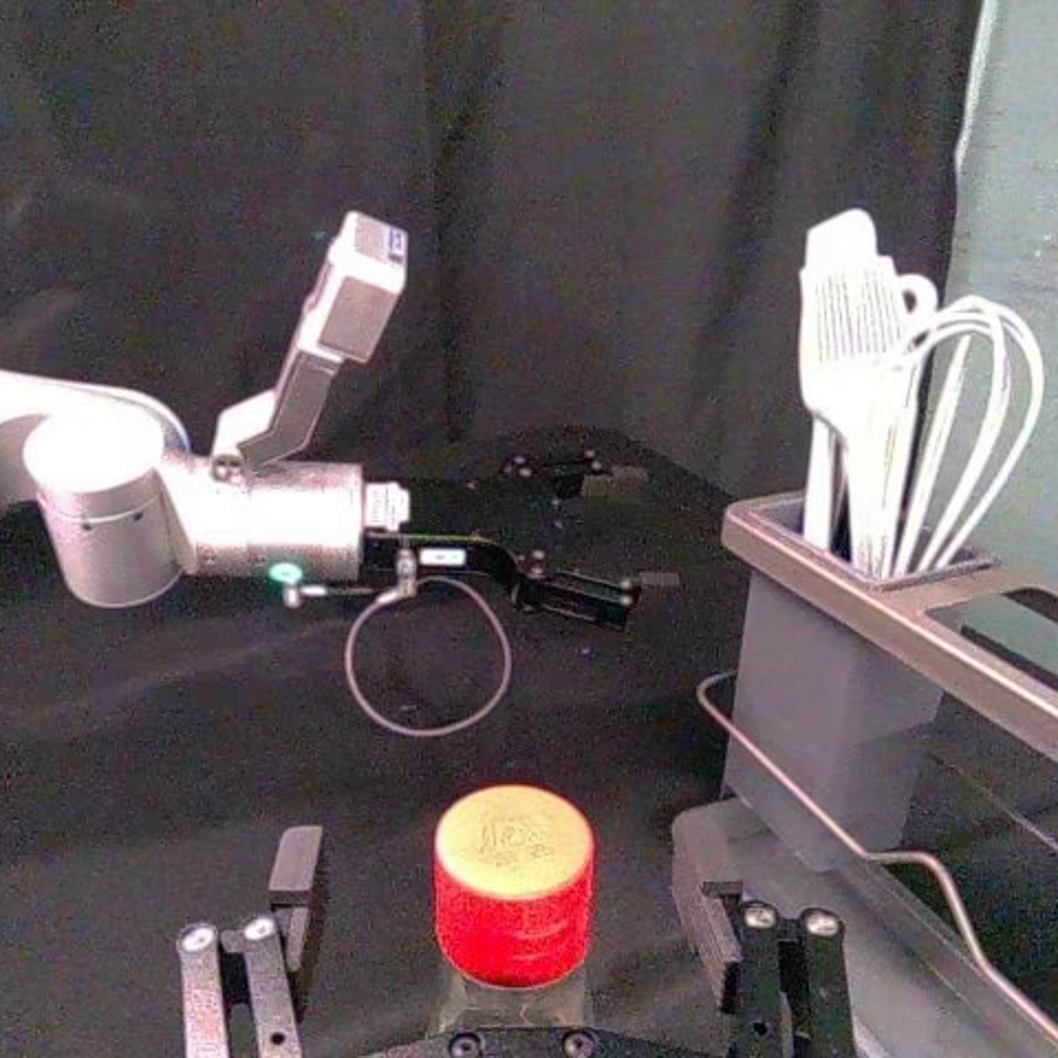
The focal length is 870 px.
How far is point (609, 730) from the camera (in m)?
0.452
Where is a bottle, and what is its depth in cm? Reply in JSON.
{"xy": [514, 847], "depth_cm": 15.5}
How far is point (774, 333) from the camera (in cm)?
89.5
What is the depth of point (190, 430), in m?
0.807
